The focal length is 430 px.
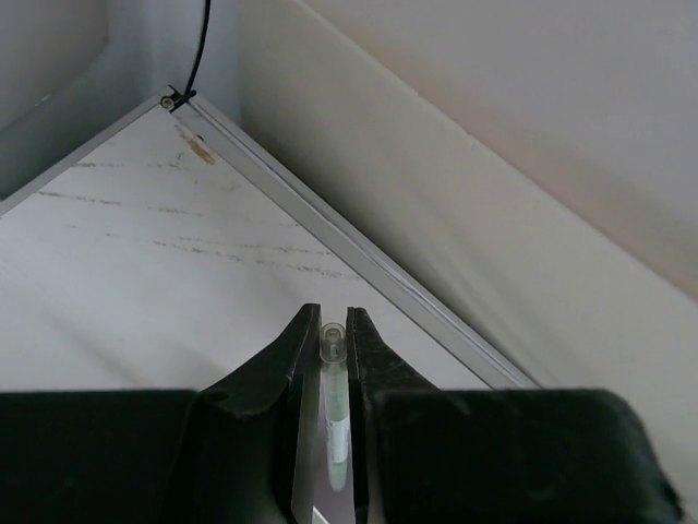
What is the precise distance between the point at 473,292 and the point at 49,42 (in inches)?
17.56

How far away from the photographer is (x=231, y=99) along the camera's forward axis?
47.6 centimetres

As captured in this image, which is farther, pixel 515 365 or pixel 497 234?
pixel 515 365

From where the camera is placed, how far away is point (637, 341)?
33.5 cm

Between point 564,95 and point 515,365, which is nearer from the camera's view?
point 564,95

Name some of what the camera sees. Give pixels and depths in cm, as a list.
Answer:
- aluminium rail [360,246]: 45.2 cm

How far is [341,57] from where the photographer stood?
0.334 meters

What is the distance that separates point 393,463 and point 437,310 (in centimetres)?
44.3

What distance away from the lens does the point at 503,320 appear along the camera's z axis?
429 mm

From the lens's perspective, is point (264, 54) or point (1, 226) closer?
point (1, 226)

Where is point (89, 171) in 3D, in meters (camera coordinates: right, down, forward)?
(-0.217, -0.080, 0.350)

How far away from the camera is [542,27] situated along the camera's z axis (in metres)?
0.236

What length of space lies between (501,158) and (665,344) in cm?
19.1

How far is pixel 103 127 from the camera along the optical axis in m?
0.496

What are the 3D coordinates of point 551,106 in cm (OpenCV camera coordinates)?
(12.3, -10.0, 26.2)

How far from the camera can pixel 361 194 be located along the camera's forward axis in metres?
0.434

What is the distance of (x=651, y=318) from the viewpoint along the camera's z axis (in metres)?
0.312

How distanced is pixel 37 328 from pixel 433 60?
1.109ft
